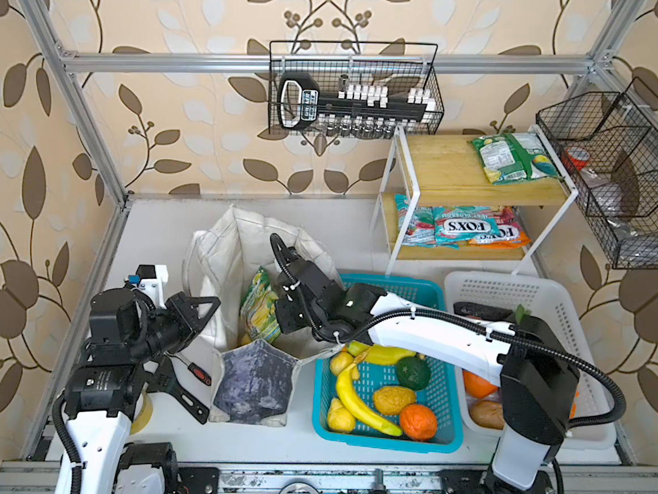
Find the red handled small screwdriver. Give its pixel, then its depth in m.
(194, 369), 0.890 m
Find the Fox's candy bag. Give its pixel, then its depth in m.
(459, 227), 0.882 m
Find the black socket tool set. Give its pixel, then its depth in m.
(359, 111), 0.851 m
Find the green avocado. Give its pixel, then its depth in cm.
(413, 372), 83.1 cm
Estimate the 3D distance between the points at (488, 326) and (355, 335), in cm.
16.6
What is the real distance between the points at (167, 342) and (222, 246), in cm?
24.2
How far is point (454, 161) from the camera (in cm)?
83.4
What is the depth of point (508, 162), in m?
0.790
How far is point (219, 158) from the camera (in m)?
1.158
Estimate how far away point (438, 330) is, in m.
0.521
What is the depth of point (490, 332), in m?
0.482
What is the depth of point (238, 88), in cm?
99.8
